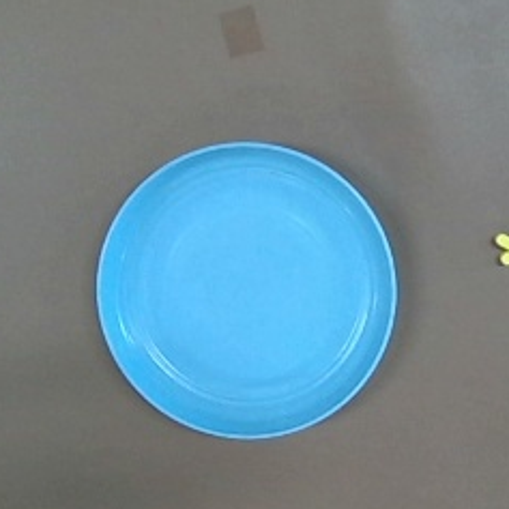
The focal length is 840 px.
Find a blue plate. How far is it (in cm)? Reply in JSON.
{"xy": [250, 291], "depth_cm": 57.0}
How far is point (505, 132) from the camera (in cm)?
56.1
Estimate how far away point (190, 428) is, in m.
0.589
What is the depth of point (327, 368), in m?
0.574
